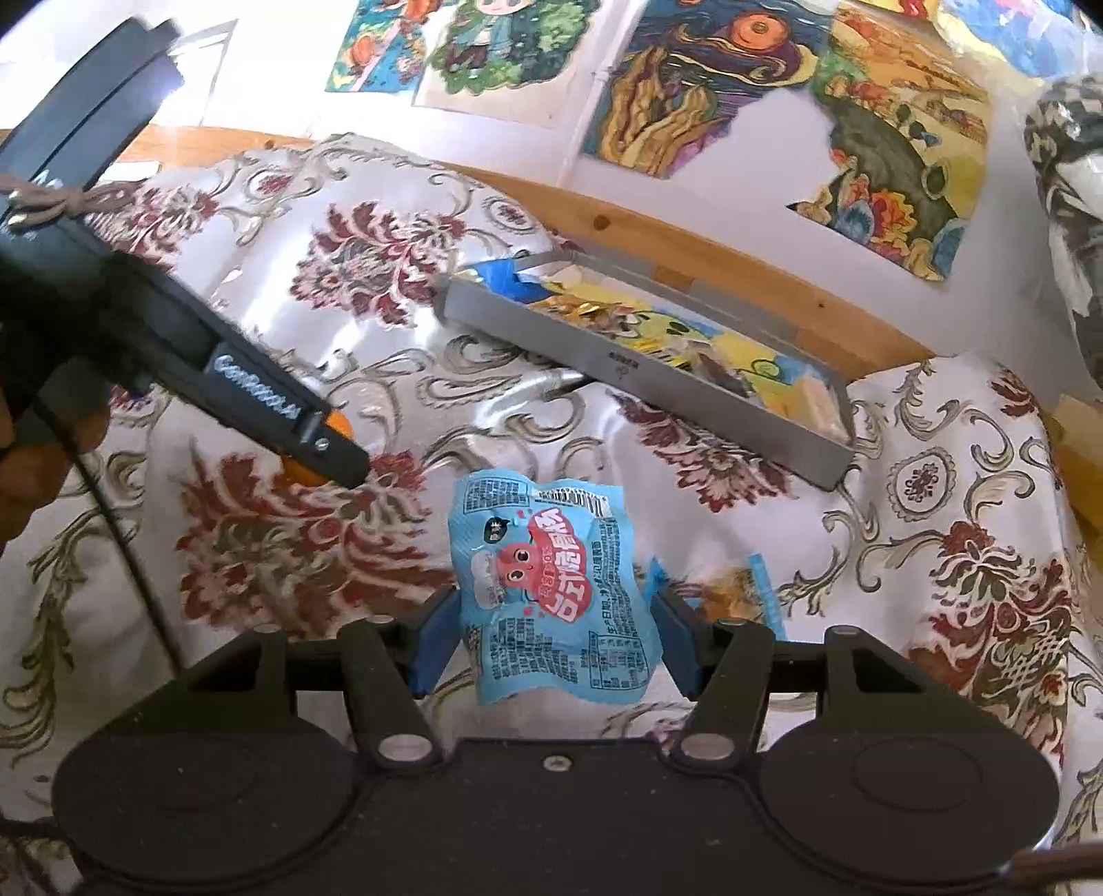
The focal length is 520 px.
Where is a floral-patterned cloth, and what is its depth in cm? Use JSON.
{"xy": [944, 546], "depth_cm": 25.6}
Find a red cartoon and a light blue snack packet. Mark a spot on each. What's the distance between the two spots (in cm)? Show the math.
Red cartoon: at (549, 567), depth ≈ 14.4 cm
Light blue snack packet: at (553, 608), depth ≈ 13.5 cm
Gap in the image plane ≈ 1.0 cm
Depth gap = 14.4 − 13.5 = 0.9 cm
Distance = √(gap in the image plane² + depth gap²) = √(1.0² + 0.9²) = 1.3 cm
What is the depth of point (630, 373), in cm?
37.3
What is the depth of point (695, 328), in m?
0.560
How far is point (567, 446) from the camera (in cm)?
32.4
